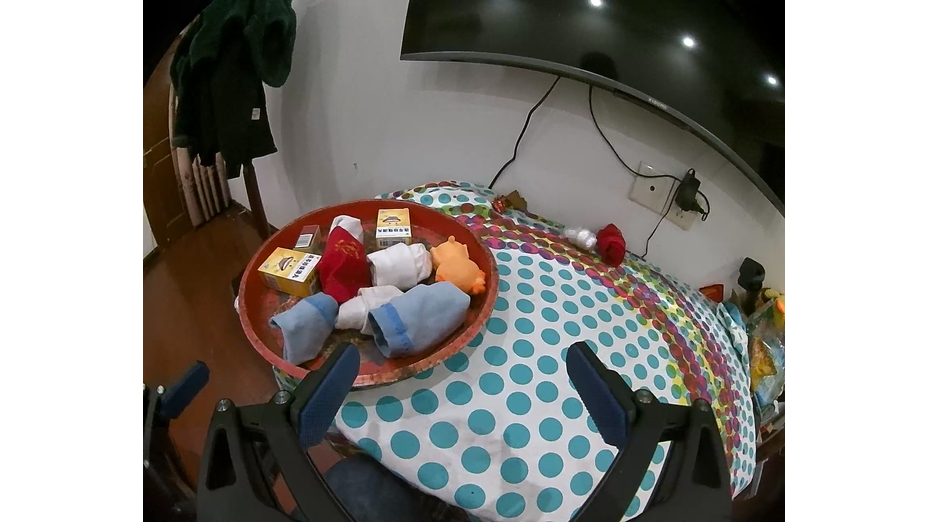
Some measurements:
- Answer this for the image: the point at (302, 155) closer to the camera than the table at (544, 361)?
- Nope.
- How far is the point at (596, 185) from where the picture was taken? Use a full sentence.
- The distance from the camera to the point at (596, 185) comes out to 43.4 centimetres.
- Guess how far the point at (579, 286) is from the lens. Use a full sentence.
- Relative to the camera, the point at (579, 286) sits at a depth of 35.2 centimetres.
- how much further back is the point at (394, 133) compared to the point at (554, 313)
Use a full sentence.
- The depth offset of the point at (394, 133) relative to the point at (554, 313) is 26.3 centimetres.
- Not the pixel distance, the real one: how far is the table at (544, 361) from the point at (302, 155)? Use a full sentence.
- A string stretched from the table at (544, 361) to the point at (302, 155) would measure 107.2 centimetres.
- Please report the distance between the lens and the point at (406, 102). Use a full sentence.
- Along the camera's viewing axis, the point at (406, 102) is 50.0 centimetres out.
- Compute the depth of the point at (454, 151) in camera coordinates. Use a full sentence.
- The point at (454, 151) is at a depth of 53.3 centimetres.
